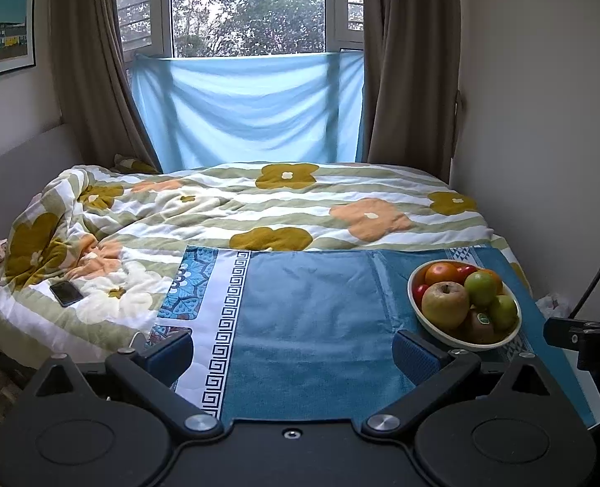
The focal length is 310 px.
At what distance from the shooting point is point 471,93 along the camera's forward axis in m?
1.252

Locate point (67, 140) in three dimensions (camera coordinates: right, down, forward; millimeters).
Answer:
(-1281, -604, 1290)

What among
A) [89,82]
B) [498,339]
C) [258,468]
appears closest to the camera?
[258,468]

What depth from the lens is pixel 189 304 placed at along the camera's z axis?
1.532ft

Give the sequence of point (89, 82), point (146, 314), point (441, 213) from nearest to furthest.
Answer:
1. point (146, 314)
2. point (441, 213)
3. point (89, 82)

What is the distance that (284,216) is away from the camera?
1.083 metres

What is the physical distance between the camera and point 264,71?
1.501 metres

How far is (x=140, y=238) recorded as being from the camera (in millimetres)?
1005

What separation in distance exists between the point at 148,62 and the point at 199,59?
307mm

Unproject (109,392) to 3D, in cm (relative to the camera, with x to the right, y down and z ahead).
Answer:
(-6.2, 4.8, 7.8)

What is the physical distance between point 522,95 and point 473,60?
0.413 meters

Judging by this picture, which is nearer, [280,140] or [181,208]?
[181,208]

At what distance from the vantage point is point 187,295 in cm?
48.4

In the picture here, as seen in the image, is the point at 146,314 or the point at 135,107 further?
the point at 135,107

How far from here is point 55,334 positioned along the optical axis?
0.607 m

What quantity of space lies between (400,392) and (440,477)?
34.4cm

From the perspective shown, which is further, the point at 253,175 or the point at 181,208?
the point at 253,175

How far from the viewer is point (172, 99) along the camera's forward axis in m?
1.529

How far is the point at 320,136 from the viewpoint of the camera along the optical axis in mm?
1726

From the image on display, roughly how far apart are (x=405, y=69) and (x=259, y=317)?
1.460 metres

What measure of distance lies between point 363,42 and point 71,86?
1629 mm

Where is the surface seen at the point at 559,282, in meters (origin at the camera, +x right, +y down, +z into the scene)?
(0.926, 0.119, 0.809)

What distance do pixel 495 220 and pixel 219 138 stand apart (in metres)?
1.516
